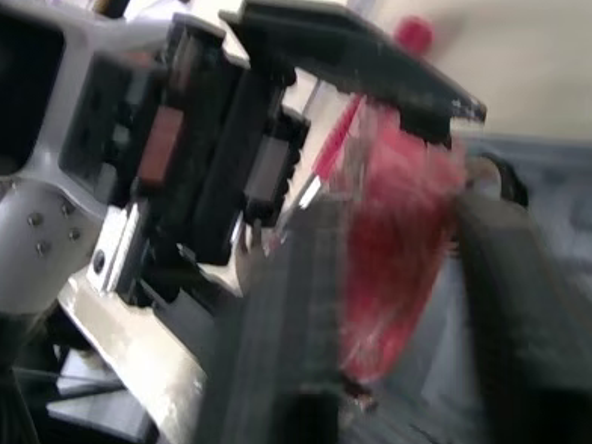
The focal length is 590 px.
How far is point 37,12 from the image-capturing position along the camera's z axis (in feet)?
0.472

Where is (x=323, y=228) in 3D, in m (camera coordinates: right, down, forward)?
(0.004, 0.001, 0.087)

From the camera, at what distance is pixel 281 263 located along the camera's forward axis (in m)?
0.076

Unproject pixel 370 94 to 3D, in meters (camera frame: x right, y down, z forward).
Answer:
(0.016, -0.028, 0.126)

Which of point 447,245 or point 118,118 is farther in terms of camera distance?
point 118,118

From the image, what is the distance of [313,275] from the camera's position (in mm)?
72

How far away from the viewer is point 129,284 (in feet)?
0.552

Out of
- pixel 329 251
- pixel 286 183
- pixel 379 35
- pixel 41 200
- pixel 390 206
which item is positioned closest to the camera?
pixel 329 251

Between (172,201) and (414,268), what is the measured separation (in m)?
0.088

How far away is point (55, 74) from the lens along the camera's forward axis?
0.150 m

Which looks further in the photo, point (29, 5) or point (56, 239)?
point (56, 239)

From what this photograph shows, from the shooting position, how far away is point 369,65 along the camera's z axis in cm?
12.5

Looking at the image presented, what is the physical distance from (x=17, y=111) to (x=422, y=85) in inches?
3.83

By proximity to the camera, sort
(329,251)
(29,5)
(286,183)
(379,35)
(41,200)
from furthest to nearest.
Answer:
(41,200) → (286,183) → (29,5) → (379,35) → (329,251)

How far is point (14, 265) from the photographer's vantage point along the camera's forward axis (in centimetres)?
23.7

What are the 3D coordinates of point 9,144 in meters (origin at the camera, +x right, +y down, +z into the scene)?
(-0.070, -0.019, 0.149)

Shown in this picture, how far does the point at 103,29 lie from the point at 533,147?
151 mm

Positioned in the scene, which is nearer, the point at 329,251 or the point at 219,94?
the point at 329,251

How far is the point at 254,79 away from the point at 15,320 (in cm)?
15.2

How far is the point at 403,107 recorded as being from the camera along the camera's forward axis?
0.121 metres

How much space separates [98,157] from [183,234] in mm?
32

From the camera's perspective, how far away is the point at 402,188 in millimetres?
100

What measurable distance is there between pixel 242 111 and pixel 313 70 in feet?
0.116
